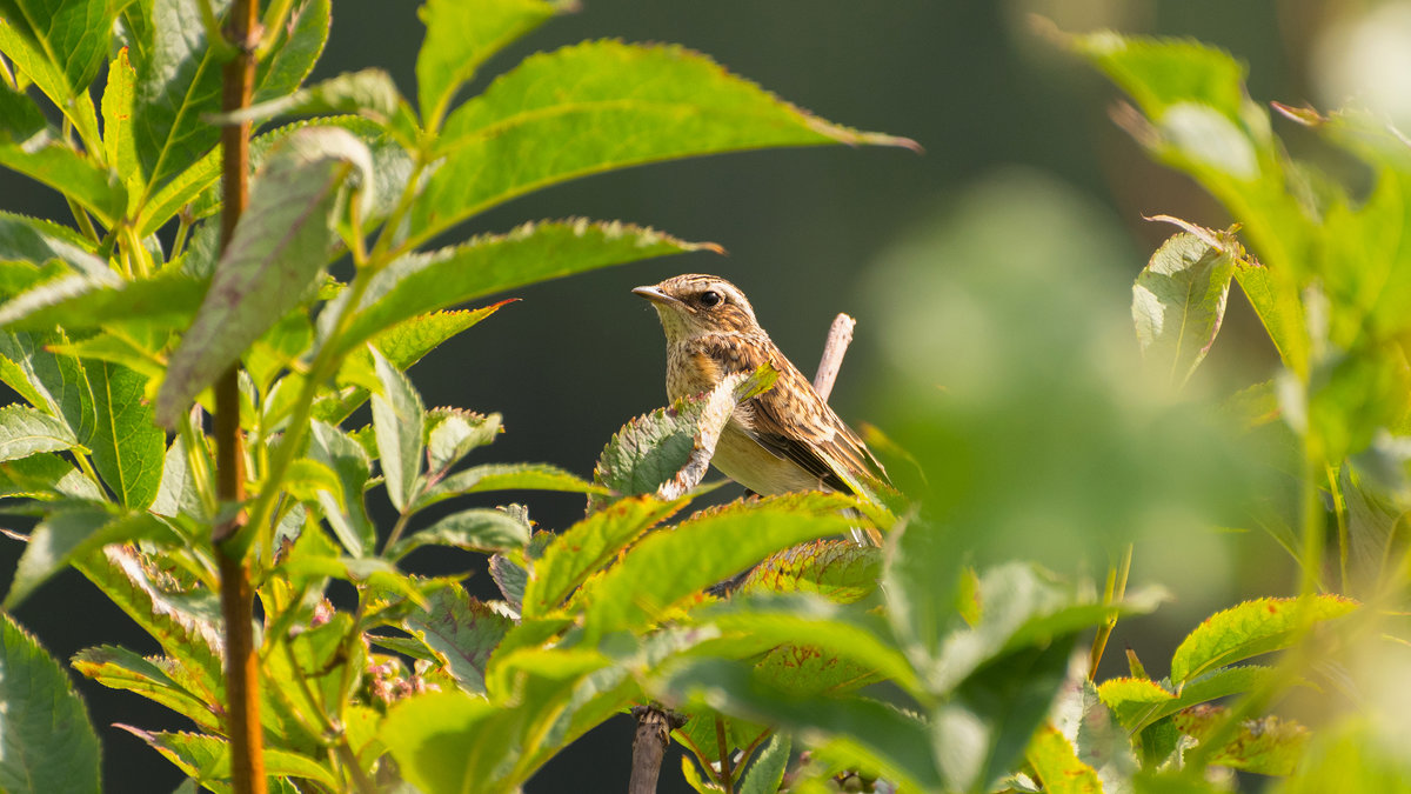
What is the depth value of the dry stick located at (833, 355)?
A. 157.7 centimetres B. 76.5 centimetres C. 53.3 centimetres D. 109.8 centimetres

B.

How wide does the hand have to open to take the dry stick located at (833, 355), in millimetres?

8 millimetres

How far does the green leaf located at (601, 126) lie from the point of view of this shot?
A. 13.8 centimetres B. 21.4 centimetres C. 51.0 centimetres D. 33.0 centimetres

C.

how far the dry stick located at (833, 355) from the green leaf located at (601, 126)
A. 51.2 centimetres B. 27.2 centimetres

B.

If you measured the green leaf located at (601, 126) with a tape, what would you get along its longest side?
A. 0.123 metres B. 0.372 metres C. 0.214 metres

A.

